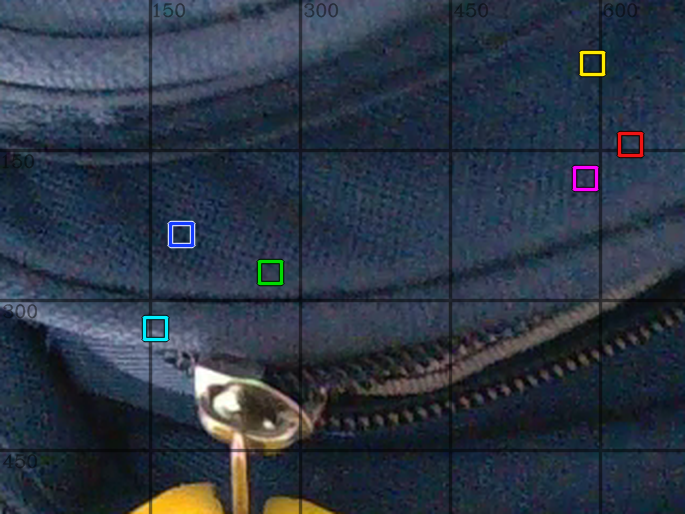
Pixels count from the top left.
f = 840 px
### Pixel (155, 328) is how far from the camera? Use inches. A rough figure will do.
4 inches.

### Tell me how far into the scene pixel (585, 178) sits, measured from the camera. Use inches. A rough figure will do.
4 inches.

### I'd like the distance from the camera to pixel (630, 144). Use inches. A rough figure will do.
4 inches.

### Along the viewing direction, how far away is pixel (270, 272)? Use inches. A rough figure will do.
4 inches.

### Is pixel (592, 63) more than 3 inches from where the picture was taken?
Yes.

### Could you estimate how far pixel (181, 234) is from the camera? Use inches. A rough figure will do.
4 inches.

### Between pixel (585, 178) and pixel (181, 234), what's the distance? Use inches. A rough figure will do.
2 inches.

